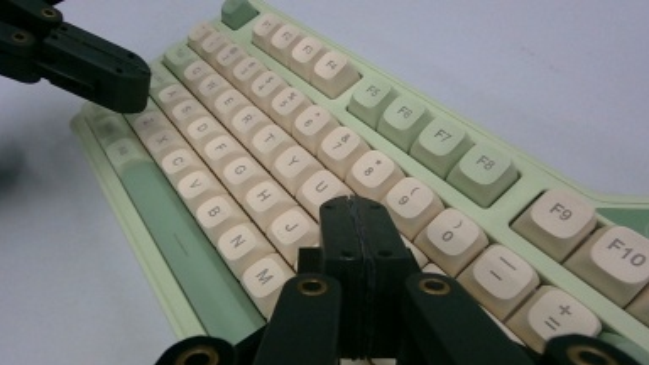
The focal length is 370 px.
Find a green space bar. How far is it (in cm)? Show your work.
Pixel: (227, 311)
Endpoints: (168, 263), (205, 237)
Span in pixels = √((205 − 168)² + (263 − 237)²) = 45 px
True span ≈ 1.7 cm
Depth = focal length × true span / span in pixels = 370 × 1.7 / 45 = 14.0 cm
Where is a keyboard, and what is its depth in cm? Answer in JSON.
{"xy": [276, 129], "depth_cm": 16.6}
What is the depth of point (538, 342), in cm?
10.1
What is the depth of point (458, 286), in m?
0.068
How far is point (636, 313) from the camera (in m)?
0.101
